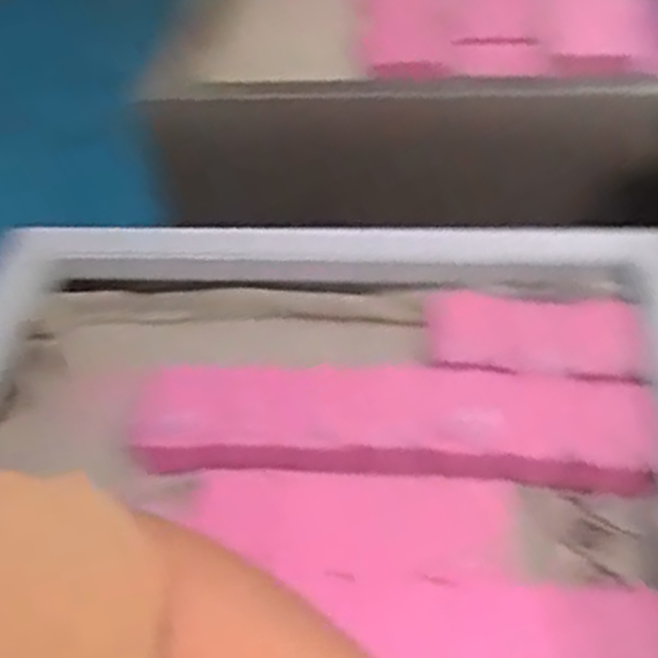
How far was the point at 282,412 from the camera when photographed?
657mm

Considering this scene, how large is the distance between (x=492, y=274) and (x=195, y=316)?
8.73 inches

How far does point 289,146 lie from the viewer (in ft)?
3.000

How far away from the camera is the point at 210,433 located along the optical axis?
2.132 feet

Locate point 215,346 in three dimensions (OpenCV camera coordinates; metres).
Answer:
(-0.083, 0.013, 0.774)

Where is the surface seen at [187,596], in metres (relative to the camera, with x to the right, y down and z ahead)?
(-0.043, 0.081, 0.320)

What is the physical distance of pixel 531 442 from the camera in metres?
0.628

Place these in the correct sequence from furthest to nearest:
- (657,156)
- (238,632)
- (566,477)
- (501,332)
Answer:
1. (657,156)
2. (501,332)
3. (566,477)
4. (238,632)

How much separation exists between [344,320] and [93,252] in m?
0.194

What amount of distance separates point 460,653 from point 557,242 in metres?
0.321

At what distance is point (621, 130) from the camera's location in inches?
32.71

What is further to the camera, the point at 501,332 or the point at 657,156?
the point at 657,156

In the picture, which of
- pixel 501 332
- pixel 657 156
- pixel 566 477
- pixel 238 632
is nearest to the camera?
pixel 238 632

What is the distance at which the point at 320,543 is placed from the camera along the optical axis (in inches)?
23.46

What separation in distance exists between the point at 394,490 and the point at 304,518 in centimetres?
5.7

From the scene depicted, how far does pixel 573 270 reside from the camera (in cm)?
73.0

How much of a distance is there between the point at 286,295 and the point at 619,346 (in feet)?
0.796

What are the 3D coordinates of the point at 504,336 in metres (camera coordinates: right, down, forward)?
(0.124, 0.005, 0.732)

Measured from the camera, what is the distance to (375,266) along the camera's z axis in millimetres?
756

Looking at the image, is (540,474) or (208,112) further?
(208,112)

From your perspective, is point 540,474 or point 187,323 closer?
point 540,474

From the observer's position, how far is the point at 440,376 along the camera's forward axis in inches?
26.14

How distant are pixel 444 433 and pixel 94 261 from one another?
11.98 inches
